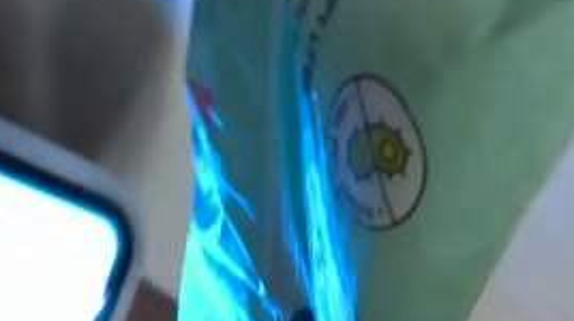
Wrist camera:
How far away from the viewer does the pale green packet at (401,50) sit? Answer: 0.072 m
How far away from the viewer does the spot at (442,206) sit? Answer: 0.072 m
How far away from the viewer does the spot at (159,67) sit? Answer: 0.229 m
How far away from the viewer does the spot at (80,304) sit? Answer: 0.198 m
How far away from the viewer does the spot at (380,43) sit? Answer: 0.073 m
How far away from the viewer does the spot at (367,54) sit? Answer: 0.074 m
